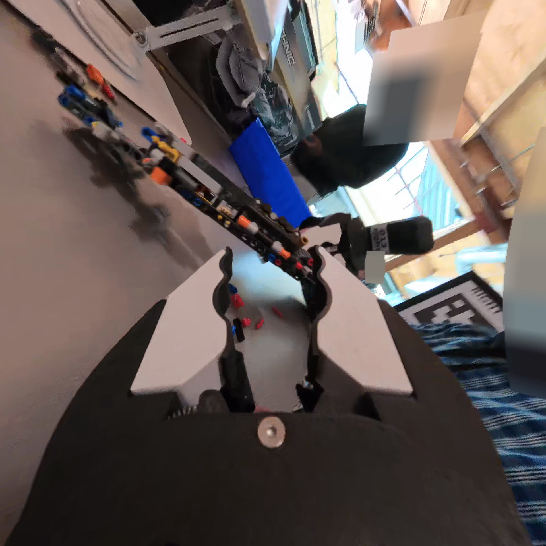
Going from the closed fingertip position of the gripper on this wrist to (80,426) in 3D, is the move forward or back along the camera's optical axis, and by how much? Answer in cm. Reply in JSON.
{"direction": "back", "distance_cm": 9.8}

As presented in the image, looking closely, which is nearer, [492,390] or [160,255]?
[160,255]

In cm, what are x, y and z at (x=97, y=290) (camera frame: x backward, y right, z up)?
(-12.2, -9.4, -0.9)

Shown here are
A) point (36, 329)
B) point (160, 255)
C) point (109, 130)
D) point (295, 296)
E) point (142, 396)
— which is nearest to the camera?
point (142, 396)

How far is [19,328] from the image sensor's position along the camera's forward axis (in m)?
0.089

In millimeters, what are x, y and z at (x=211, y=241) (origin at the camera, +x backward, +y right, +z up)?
(-265, -71, 36)

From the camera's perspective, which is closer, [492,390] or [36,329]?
[36,329]

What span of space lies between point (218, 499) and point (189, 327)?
48mm

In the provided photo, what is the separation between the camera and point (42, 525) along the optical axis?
0.041 meters

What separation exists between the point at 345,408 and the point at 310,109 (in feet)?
2.659

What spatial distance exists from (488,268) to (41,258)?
5.251m

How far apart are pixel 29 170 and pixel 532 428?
1.464 feet

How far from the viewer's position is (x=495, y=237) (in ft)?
11.045

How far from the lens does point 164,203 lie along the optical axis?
21.8 centimetres

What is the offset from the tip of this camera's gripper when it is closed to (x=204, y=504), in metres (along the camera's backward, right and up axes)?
(0.112, -0.012, -0.056)

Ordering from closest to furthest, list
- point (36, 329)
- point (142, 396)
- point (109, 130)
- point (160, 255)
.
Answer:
point (142, 396) → point (36, 329) → point (109, 130) → point (160, 255)

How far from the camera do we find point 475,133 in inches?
123.94

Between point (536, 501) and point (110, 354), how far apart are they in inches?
11.60

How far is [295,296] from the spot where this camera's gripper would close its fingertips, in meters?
0.345

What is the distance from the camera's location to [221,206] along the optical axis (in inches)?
6.55

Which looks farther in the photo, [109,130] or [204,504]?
[109,130]

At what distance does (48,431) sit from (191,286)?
71 mm

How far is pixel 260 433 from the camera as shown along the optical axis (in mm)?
50

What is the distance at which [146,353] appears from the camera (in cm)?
7.0

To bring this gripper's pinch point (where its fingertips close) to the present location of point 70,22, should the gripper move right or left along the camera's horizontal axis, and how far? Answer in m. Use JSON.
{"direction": "left", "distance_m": 0.189}

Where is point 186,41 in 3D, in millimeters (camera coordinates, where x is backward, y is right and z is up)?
(-473, -179, 478)

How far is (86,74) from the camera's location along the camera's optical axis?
204mm
